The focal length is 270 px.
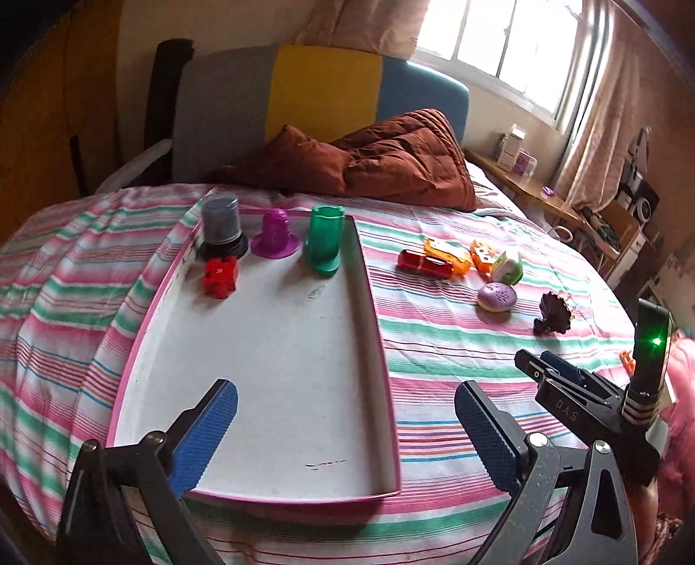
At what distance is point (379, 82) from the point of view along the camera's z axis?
2.286 ft

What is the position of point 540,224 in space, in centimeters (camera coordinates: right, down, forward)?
(85.7, -35.0, 90.4)

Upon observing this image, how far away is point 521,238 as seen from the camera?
481 millimetres

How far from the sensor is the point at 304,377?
7.81 inches

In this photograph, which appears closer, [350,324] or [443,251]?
[350,324]

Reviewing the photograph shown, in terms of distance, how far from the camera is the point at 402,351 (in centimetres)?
23.6

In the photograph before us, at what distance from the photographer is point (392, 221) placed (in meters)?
0.41

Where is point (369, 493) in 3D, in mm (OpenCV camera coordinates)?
(16, 125, 144)

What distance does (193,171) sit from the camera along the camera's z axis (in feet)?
2.65

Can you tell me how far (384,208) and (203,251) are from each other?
0.971 feet

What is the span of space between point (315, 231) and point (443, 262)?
0.535ft

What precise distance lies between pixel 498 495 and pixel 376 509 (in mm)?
105

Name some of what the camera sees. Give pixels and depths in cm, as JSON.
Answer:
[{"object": "red capsule", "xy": [424, 263], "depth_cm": 30.9}, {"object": "white tray", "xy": [374, 330], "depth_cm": 21.3}, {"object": "purple perforated dome", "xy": [276, 235], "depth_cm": 28.2}, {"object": "bed", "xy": [456, 348], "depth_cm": 25.2}, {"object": "red block", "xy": [220, 276], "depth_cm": 23.5}]

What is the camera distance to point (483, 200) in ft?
1.87

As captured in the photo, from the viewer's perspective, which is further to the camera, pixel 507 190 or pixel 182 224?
pixel 507 190

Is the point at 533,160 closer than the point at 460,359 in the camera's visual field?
No

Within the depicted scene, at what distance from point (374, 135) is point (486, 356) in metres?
0.58

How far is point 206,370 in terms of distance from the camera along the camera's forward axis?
186mm
